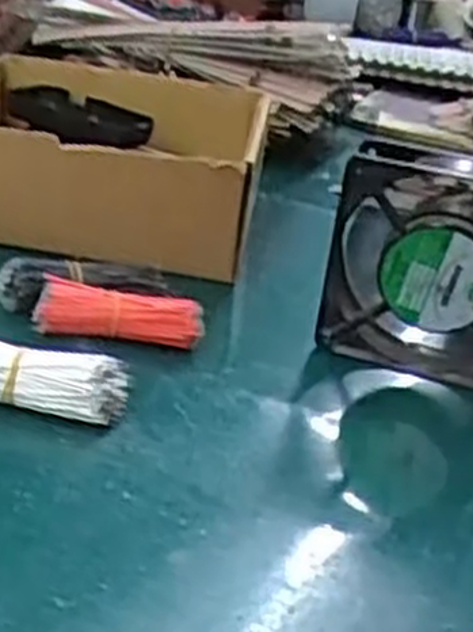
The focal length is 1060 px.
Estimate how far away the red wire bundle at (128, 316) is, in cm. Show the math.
Edge pixels: (35, 303), (203, 331)
True size ~ 9.7 cm
Size in the image = sqrt((203 - 35)**2 + (331 - 303)**2) = 170 px
Depth = focal length * true size / size in the image = 1060 * 9.7 / 170 = 60.5 cm
